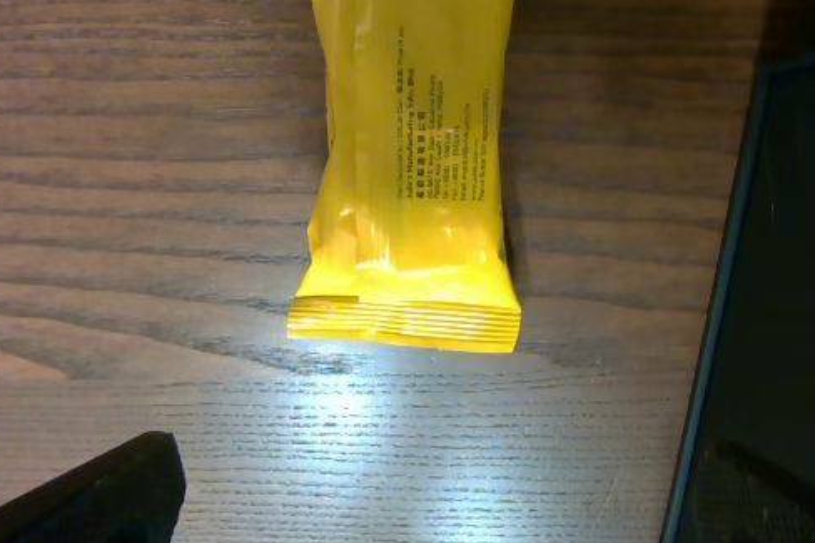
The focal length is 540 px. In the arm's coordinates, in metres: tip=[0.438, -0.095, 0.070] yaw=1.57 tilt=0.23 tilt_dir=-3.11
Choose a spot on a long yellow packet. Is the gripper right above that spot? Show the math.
Long yellow packet: at (406, 286)
Going straight down, the gripper lands at: (433, 345)
Error right in the image ≈ -0.007 m
Error up in the image ≈ 0.018 m
Image right, in the arm's axes = (cos(yaw), sin(yaw)) = (cos(1.57), sin(1.57)) = (0.001, 1.000)
Image up, in the arm's axes = (-sin(yaw), cos(yaw)) = (-1.000, 0.001)
Move = error right × image right + error up × image up = -0.007 × (0.001, 1.000) + 0.018 × (-1.000, 0.001) = (-0.018, -0.007) m
Goal = tip + move = (0.438, -0.095) + (-0.018, -0.007) = (0.420, -0.102) m
Distance to move = √((-0.018)² + (-0.007)²) = 0.019 m
Lined up (within 0.02 m)? 0.019 < 0.02, so yes
